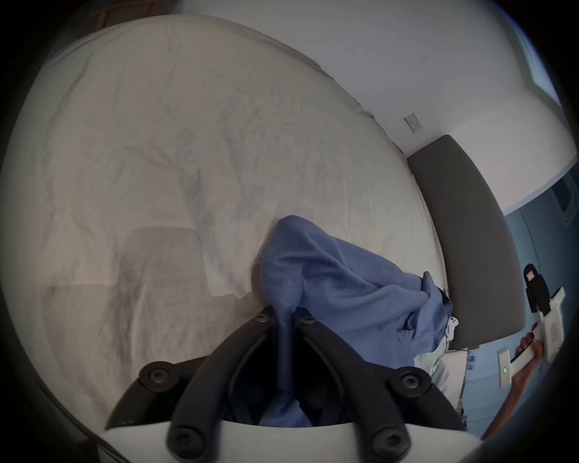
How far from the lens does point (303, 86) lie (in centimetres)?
33.8

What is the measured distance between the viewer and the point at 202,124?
0.12 metres

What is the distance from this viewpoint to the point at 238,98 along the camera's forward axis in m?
0.17

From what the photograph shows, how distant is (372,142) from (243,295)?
62.9cm

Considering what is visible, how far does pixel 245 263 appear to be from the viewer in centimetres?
11.3

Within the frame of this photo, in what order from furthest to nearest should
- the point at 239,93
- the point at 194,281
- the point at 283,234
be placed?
the point at 239,93 → the point at 283,234 → the point at 194,281

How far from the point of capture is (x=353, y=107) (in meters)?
0.62

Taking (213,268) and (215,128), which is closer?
(213,268)

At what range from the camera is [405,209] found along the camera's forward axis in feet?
1.41

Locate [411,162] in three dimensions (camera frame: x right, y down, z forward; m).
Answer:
(1.039, -0.602, 1.149)

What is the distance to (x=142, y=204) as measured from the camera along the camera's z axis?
80 mm

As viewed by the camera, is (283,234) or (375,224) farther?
(375,224)

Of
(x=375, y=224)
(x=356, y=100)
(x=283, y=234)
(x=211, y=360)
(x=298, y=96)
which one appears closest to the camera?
(x=211, y=360)

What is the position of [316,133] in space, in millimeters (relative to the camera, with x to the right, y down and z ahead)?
(43, -160, 247)

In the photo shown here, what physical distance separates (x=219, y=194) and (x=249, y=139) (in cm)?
7.7

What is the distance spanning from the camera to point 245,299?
0.340 feet

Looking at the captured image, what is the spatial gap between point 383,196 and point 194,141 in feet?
1.18

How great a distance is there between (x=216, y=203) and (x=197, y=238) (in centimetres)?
2.9

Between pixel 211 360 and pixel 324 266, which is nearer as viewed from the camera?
pixel 211 360

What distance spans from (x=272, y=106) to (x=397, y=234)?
0.32m

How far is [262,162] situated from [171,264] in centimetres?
11.8

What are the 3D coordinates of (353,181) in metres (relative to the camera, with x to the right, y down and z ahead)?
(0.103, -0.084, 0.259)

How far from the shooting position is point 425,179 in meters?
1.00
